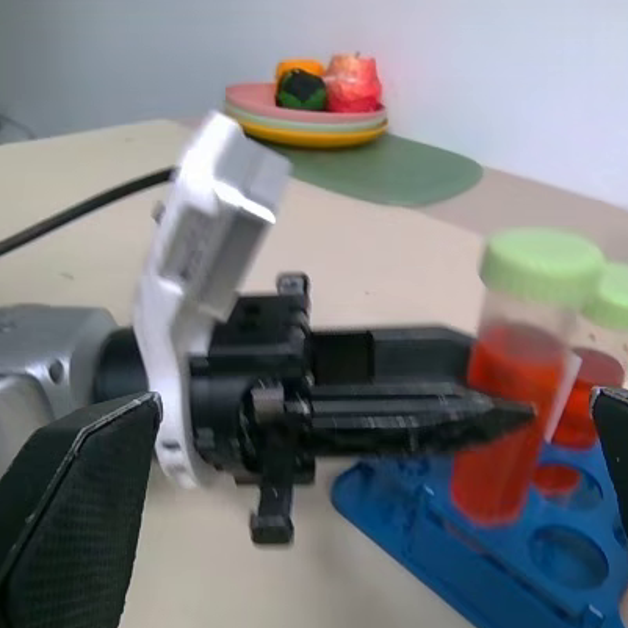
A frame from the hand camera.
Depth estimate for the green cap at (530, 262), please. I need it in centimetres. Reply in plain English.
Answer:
The green cap at (530, 262) lies at roughly 16.7 cm from the camera.
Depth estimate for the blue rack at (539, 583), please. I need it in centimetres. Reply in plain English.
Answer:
The blue rack at (539, 583) lies at roughly 20.3 cm from the camera.
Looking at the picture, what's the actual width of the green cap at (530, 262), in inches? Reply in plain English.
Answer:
Measured across, the green cap at (530, 262) comes to 1.2 in.
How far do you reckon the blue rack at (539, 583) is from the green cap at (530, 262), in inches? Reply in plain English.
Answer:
The blue rack at (539, 583) and the green cap at (530, 262) sit about 4.2 in from each other.
